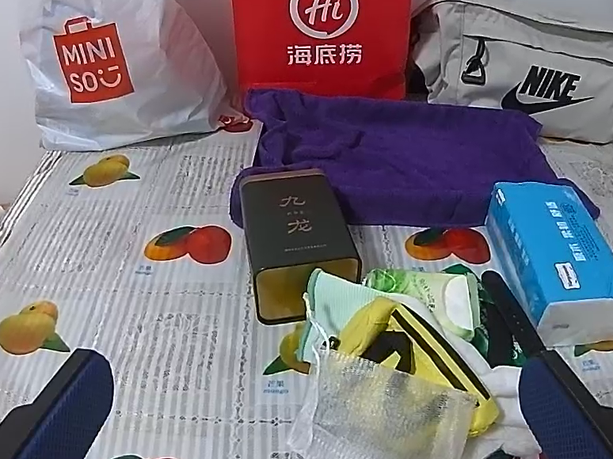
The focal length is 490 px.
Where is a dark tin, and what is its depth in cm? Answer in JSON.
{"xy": [298, 238], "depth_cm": 36.6}
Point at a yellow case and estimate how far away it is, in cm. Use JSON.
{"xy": [409, 345], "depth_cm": 27.9}
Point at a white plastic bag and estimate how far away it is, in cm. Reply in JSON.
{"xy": [104, 21], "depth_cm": 46.2}
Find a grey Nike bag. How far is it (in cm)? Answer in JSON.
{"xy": [531, 69], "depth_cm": 59.5}
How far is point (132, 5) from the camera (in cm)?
46.6
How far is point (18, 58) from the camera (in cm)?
65.6
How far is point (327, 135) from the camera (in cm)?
60.1
